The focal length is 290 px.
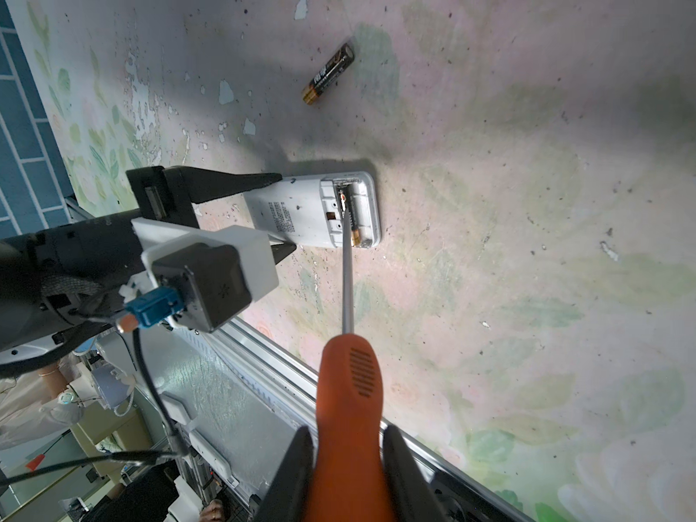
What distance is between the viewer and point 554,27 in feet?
0.458

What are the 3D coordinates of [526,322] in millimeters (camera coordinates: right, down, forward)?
(114, 38, 190)

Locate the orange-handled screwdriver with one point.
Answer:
[348,388]

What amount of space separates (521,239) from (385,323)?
123mm

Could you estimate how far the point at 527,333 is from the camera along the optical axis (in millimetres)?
192

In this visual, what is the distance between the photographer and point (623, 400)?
175 millimetres

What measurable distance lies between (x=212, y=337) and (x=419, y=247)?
14.83 inches

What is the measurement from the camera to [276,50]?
0.725 feet

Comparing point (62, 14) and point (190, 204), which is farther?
point (62, 14)

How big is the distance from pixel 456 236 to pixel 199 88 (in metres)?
0.263

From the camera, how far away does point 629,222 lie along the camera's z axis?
148mm

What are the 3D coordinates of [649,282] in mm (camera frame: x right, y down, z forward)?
(152, 10, 151)

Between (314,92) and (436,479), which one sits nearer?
(314,92)

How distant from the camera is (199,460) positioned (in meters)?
0.715

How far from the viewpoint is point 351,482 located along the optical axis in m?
0.062

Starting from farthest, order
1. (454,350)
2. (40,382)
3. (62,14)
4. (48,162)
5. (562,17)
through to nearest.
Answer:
(40,382)
(48,162)
(62,14)
(454,350)
(562,17)

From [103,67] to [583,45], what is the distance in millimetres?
469

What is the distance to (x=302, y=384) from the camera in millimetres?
363
